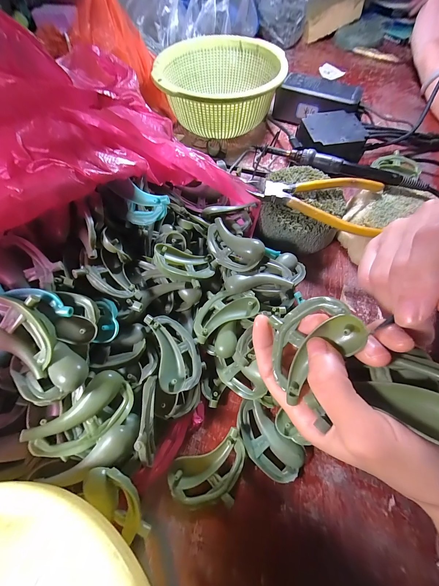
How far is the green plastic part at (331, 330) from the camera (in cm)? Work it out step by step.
Endpoints: (278, 384), (358, 318)
Actual size ≈ 6.2 cm
Apparent size = √((358 - 278)² + (384 - 318)²) = 104 px
Focal length ≈ 230 px
Distance from the camera = focal length × actual size / apparent size = 230 × 6.2 / 104 = 13.7 cm
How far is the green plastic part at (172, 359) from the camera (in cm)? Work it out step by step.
Endpoints: (166, 316), (184, 391)
Actual size ≈ 6.8 cm
Apparent size = √((184 - 166)² + (391 - 316)²) = 77 px
Distance from the camera = focal length × actual size / apparent size = 230 × 6.8 / 77 = 20.3 cm
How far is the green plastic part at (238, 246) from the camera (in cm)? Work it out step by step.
Endpoints: (207, 229), (261, 260)
Actual size ≈ 6.3 cm
Apparent size = √((261 - 207)² + (260 - 229)²) = 62 px
Distance from the camera = focal length × actual size / apparent size = 230 × 6.3 / 62 = 23.4 cm
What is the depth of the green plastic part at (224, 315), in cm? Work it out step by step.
Endpoints: (194, 332), (257, 298)
Actual size ≈ 6.9 cm
Apparent size = √((257 - 194)² + (332 - 298)²) = 72 px
Distance from the camera = focal length × actual size / apparent size = 230 × 6.9 / 72 = 22.0 cm
